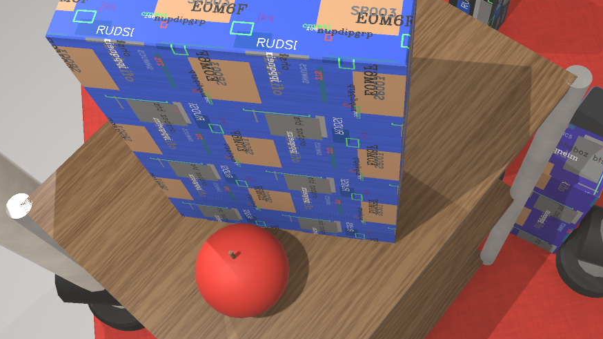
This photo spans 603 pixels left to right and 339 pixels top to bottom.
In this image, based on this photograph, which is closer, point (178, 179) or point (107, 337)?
point (178, 179)

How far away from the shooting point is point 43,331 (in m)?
1.873

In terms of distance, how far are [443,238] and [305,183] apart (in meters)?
0.127

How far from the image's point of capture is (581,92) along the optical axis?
503 mm

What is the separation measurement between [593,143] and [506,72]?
1.001 ft

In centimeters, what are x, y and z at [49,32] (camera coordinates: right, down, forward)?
(-11.0, -5.9, 28.6)

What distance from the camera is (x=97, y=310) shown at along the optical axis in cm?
91.4

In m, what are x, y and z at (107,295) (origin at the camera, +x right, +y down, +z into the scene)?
(-0.243, 0.158, 0.823)

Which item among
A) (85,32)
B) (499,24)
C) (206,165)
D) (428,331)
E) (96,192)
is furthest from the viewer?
(499,24)

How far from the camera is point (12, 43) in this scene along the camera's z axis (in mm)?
2329

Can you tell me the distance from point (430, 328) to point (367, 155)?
0.601 metres

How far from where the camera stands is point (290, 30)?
27.3 centimetres

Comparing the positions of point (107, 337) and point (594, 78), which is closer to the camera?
point (107, 337)

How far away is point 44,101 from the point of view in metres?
2.208

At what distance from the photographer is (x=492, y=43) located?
0.522 meters

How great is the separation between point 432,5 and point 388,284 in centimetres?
23.9

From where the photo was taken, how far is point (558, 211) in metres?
0.803
